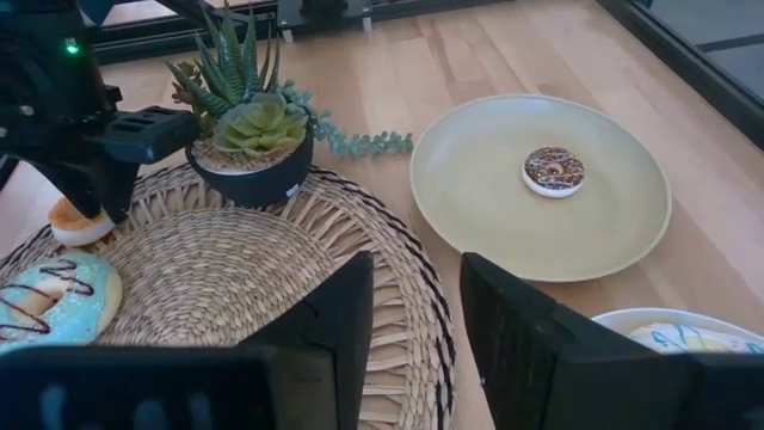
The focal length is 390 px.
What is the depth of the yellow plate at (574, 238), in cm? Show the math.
True span ~ 19.6 cm
Opposite edges: (422, 135), (660, 238)
Apparent span = sqrt((660 - 422)**2 + (238 - 135)**2) = 259 px
Distance = focal length * true span / apparent span = 390 * 19.6 / 259 = 29.5 cm
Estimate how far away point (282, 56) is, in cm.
49.5
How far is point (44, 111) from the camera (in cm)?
23.1
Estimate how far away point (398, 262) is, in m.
0.29
